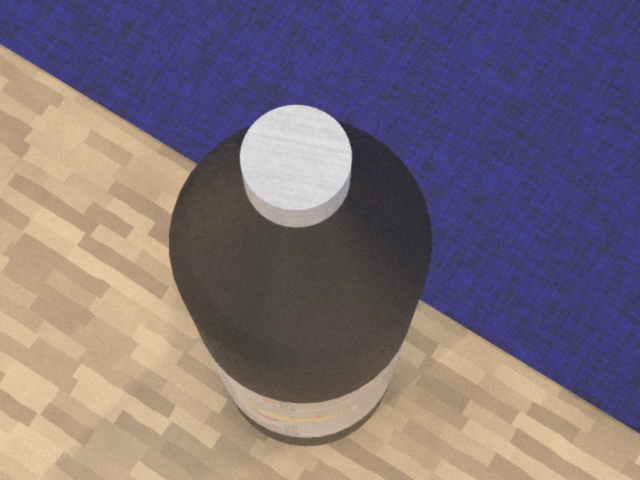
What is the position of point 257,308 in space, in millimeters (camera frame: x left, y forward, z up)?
(19, 357, -21)

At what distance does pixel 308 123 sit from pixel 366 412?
0.871ft

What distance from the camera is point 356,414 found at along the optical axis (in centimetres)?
53.0

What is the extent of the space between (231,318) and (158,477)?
25.3 cm

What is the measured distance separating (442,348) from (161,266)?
0.156m

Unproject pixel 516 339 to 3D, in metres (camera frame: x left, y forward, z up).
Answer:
(-0.255, 1.508, -0.129)

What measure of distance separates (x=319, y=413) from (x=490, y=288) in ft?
3.514

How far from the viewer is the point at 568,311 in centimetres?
151.8

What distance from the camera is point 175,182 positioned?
638mm

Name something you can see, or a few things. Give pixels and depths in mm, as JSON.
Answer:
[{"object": "bottle", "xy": [302, 270], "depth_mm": 341}]

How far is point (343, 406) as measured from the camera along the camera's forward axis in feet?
1.573

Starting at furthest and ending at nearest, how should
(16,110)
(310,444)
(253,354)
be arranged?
(16,110)
(310,444)
(253,354)

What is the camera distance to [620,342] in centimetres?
150.7

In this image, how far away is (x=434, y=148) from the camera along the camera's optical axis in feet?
5.187

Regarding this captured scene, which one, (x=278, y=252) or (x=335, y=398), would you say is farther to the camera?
(x=335, y=398)

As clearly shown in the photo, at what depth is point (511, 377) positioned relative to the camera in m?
0.608

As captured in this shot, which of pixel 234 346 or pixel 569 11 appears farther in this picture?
pixel 569 11

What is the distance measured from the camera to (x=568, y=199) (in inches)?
61.45
